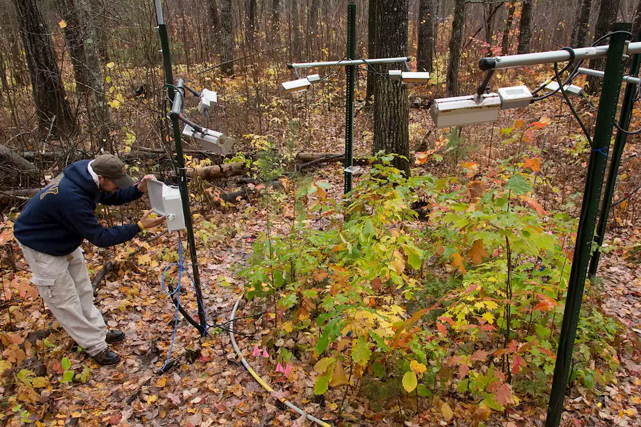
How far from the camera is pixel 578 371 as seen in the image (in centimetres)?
327

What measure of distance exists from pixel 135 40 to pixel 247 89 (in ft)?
8.08

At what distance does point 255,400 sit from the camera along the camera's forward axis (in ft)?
11.1

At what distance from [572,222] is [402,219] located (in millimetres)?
1720

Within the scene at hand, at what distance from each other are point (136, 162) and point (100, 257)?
6.16 feet

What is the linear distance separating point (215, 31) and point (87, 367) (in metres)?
11.5

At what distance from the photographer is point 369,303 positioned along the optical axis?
327 centimetres

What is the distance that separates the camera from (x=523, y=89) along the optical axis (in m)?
2.18

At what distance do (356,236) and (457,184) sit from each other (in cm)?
315

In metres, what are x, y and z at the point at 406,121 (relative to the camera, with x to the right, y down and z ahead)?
(1.32, -1.40, 6.46)

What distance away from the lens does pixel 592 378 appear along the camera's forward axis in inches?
127

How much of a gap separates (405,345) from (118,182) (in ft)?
8.63

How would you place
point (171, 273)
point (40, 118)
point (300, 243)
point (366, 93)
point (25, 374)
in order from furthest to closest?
point (366, 93)
point (40, 118)
point (171, 273)
point (300, 243)
point (25, 374)

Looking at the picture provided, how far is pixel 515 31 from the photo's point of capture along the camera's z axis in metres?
17.2

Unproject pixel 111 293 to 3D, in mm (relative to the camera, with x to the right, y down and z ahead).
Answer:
(-2219, 853, 4523)

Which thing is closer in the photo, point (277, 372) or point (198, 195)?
point (277, 372)

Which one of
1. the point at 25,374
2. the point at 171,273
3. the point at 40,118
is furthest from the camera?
the point at 40,118

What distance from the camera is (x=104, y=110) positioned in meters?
6.65

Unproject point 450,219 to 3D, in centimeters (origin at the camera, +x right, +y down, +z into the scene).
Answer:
(80, 4, 259)

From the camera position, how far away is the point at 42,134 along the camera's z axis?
6332mm

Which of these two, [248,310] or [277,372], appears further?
[248,310]

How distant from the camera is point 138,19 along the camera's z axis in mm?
7880

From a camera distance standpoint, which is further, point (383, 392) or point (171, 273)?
point (171, 273)
